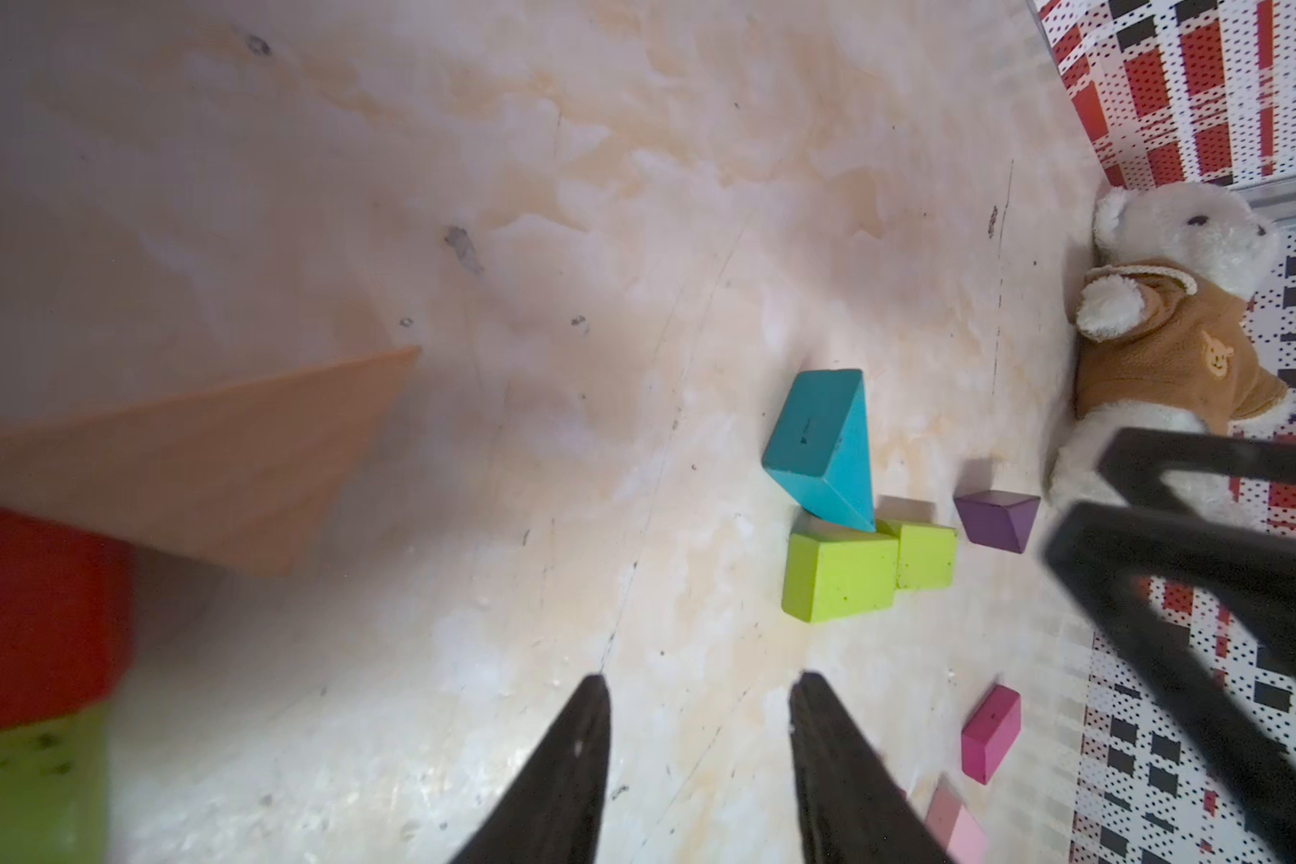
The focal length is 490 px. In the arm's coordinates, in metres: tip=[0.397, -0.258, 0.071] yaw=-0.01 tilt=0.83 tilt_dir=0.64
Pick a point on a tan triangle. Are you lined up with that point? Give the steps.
Tan triangle: at (225, 456)
Spot straight below the gripper: (570, 617)
Error right in the image ≈ -0.068 m
Error up in the image ≈ 0.047 m
Image right, in the arm's axes = (cos(yaw), sin(yaw)) = (cos(-0.01), sin(-0.01)) = (1.000, -0.010)
Image up, in the arm's axes = (-sin(yaw), cos(yaw)) = (0.010, 1.000)
Move = error right × image right + error up × image up = -0.068 × (1.000, -0.010) + 0.047 × (0.010, 1.000) = (-0.068, 0.048) m
Target = tip + move = (0.397, -0.258) + (-0.068, 0.048) = (0.329, -0.210) m
Length of the move = √((-0.068)² + 0.048²) = 0.083 m
Lined up (within 0.02 m)? 0.083 ≥ 0.02, so no
